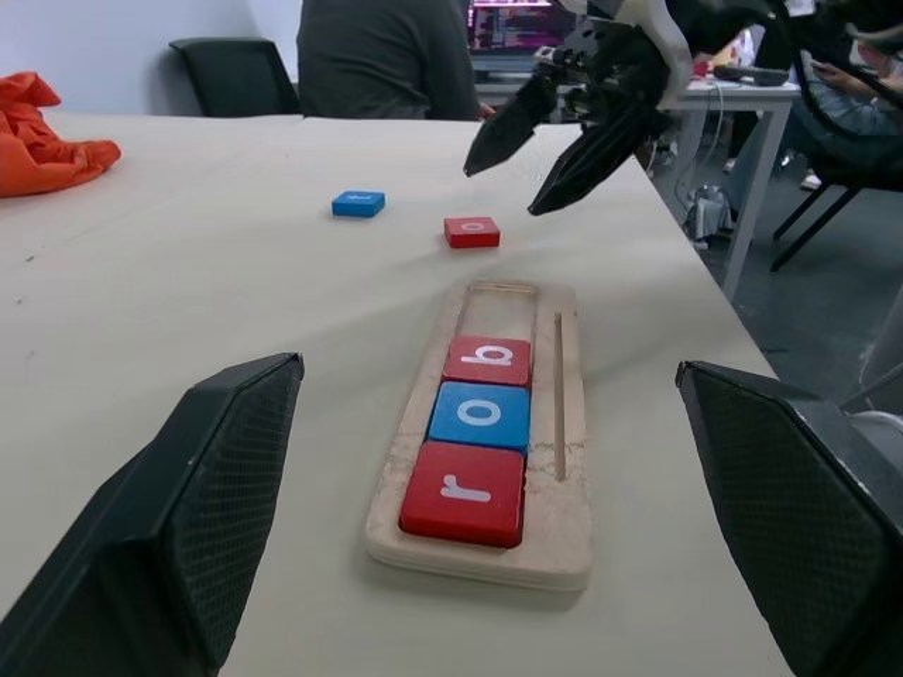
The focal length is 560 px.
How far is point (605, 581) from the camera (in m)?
0.146
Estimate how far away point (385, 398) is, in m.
0.213
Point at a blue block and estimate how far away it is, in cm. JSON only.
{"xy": [471, 415], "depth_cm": 18.3}
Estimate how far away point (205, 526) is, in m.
0.064
